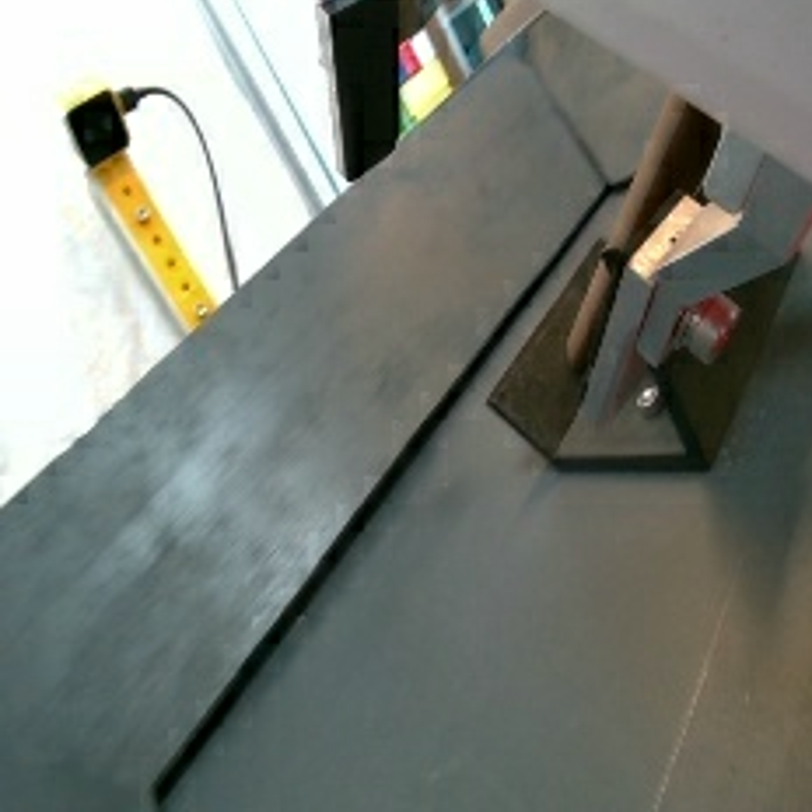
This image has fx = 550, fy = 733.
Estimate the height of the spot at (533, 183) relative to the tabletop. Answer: roughly 1.8 inches
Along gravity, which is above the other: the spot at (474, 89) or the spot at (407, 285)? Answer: the spot at (474, 89)
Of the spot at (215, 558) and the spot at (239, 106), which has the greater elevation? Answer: the spot at (239, 106)
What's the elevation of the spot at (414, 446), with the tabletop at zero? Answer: roughly 0.0 inches
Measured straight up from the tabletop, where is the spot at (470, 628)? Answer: roughly 0.0 inches
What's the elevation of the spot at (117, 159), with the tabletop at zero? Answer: roughly 10.8 inches
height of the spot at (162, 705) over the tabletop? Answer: roughly 1.0 inches
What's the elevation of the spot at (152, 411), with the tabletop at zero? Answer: roughly 5.0 inches
